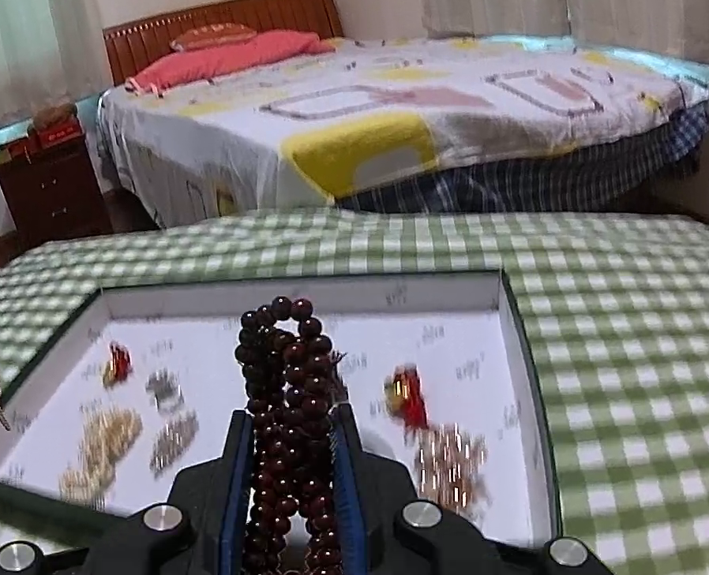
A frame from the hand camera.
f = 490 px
Could you figure out which of the point at x=119, y=144 and the point at x=155, y=24 is farther away?
(A) the point at x=119, y=144
(B) the point at x=155, y=24
B
Could you figure out which of the point at x=449, y=136 and the point at x=608, y=56 is farther away?
(A) the point at x=449, y=136
(B) the point at x=608, y=56
B
Could you figure out which of the point at x=331, y=84 and the point at x=14, y=388 is farther away?
(A) the point at x=331, y=84
(B) the point at x=14, y=388
A
how far away is the point at x=80, y=77 from the camera in this shot
(A) 196 cm
(B) 19 cm
(C) 91 cm
(D) 42 cm
A
